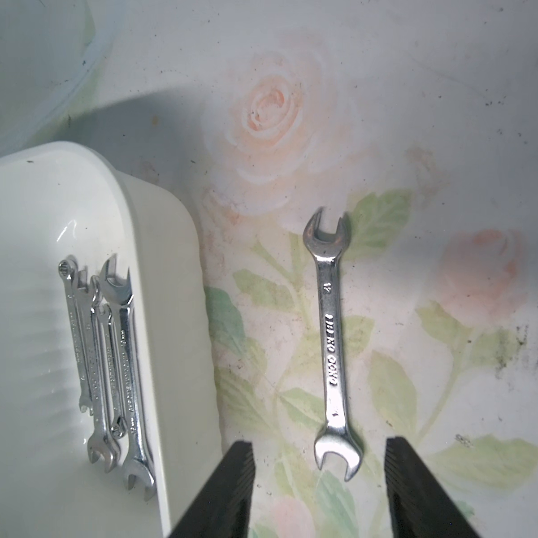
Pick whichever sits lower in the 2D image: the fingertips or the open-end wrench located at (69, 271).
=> The fingertips are lower in the 2D image.
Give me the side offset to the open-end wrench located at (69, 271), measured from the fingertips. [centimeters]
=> In the left-right direction, the open-end wrench located at (69, 271) is displaced from the claw by 20.1 cm left.
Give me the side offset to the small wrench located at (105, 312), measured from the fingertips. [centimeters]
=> In the left-right direction, the small wrench located at (105, 312) is displaced from the claw by 16.5 cm left.
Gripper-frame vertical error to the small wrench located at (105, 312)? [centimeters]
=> The up/down offset of the small wrench located at (105, 312) from the tool axis, in the end effector's frame, is 4.3 cm down.
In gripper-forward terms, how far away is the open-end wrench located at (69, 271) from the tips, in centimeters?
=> Along the tool axis, the open-end wrench located at (69, 271) sits beyond the tool tip by 16.1 cm.
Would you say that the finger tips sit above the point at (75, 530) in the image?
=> Yes.
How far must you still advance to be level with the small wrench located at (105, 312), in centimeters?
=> Moving straight along its axis, the tool tip reaches the level of the small wrench located at (105, 312) after 14.0 cm.
